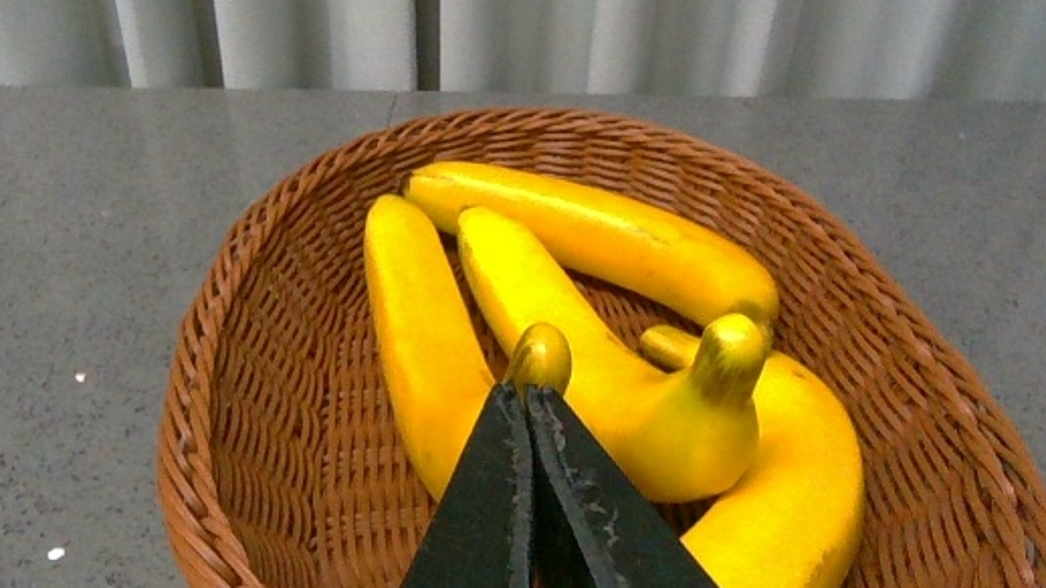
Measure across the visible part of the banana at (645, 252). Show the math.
True size ≈ 17.5 cm
Edge pixels: (417, 170), (777, 301)
Size in the image = √((777 − 417)² + (301 − 170)²) = 383 px
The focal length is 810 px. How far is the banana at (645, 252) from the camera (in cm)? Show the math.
Distance from the camera = focal length × true size ÷ size in the image = 810 × 17.5 ÷ 383 = 37.0 cm
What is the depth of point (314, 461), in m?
0.291
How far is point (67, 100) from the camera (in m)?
0.608
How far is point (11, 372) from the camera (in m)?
0.345
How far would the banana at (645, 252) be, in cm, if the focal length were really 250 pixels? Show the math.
Distance from the camera = focal length × true size ÷ size in the image = 250 × 17.5 ÷ 383 = 11.4 cm
